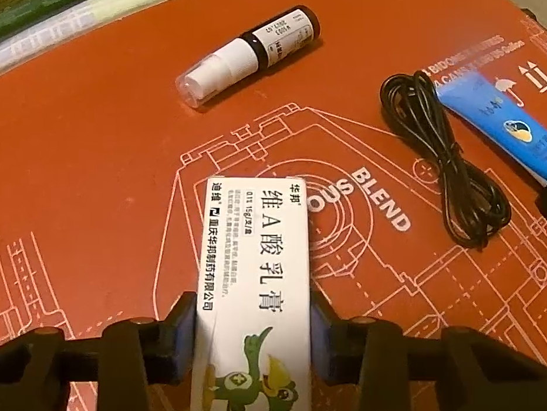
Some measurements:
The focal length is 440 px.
- Measure the width of the small spray bottle from the image. Give it in millimetres. Leave out the unit.
= 21
- From the camera, how far is the small spray bottle? Give it in millimetres. Leave out the unit.
= 230
- The green bird located at 239,387 and the small spray bottle located at 288,32: distance? Give it in millimetres. Leave out the unit.
= 183
